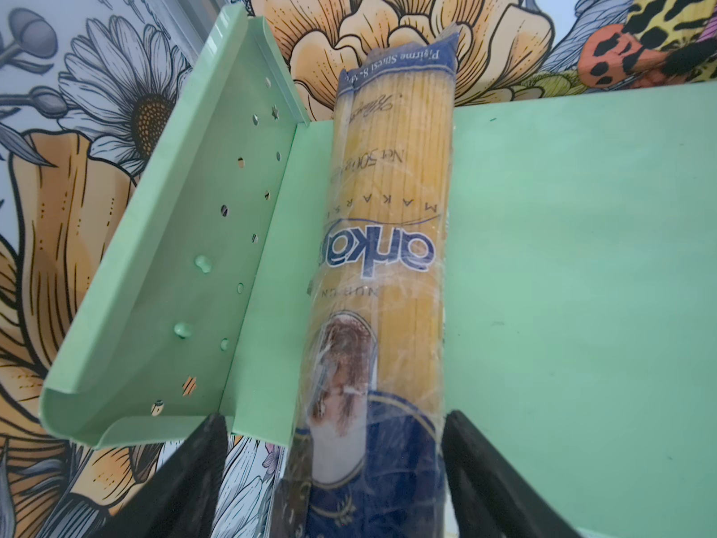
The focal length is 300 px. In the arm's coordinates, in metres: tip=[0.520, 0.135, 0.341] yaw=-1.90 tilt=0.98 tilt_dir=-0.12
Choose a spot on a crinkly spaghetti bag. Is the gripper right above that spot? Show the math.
Crinkly spaghetti bag: pixel (363, 484)
Where the gripper would land: (345, 433)
Offset right in the picture: about 0.006 m
Offset up in the picture: about -0.014 m
Picture right, in the arm's axes = (cos(yaw), sin(yaw)) = (cos(-1.90), sin(-1.90)) = (-0.323, -0.946)
Picture up, in the arm's axes = (-sin(yaw), cos(yaw)) = (0.946, -0.323)
Move = offset right * picture right + offset up * picture up = 0.006 * (-0.323, -0.946) + (-0.014) * (0.946, -0.323) = (-0.015, -0.001) m
New position = tip + move = (0.520, 0.135) + (-0.015, -0.001) = (0.505, 0.134) m
Distance to move = sqrt((-0.015)^2 + (-0.001)^2) = 0.015 m
Lined up (within 0.02 m)? 0.015 < 0.02, so yes
